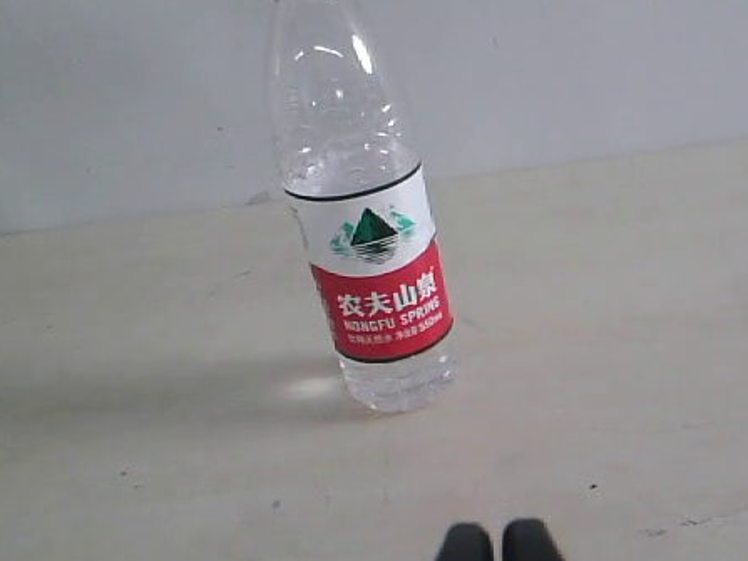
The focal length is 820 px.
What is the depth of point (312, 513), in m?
0.386
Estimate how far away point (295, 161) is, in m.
0.367
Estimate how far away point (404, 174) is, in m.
0.373
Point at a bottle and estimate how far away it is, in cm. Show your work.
Location: (352, 168)
Edges: (294, 211), (423, 184)
Apparent span = sqrt((423 - 294)^2 + (211 - 184)^2) = 132 px
True span ≈ 6.0 cm
Distance = focal length * true span / apparent span = 820 * 6.0 / 132 = 37.3 cm
